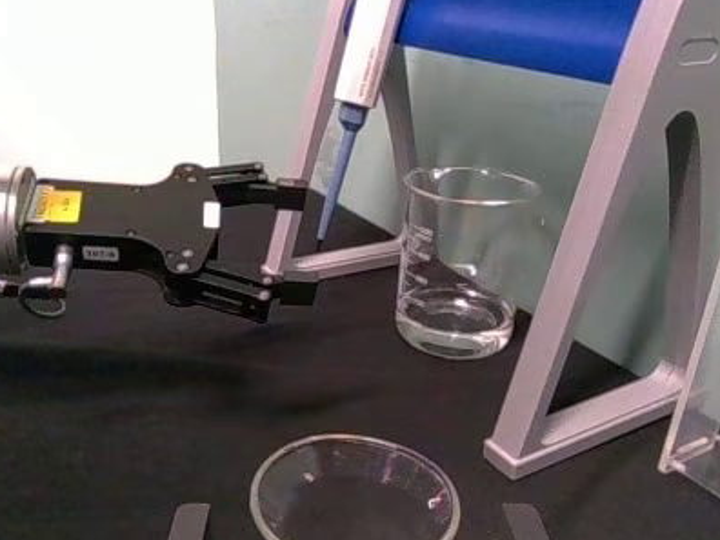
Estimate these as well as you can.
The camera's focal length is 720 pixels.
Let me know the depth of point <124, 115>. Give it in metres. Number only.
1.033
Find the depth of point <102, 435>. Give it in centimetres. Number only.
39.7
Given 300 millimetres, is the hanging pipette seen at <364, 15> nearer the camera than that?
No.
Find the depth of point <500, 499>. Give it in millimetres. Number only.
372
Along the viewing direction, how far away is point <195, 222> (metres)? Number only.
0.370
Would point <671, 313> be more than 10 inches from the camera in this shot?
Yes.
